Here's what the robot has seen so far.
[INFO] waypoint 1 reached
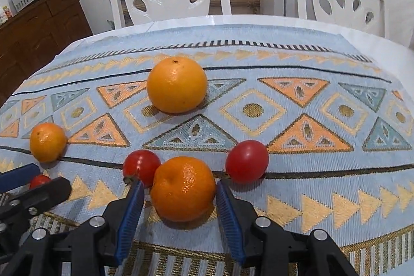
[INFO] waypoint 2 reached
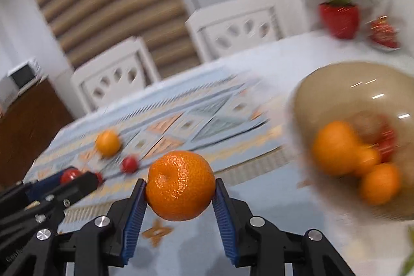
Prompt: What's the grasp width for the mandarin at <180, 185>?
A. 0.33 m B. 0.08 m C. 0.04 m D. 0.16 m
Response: C

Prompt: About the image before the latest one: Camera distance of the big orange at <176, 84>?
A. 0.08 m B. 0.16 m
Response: B

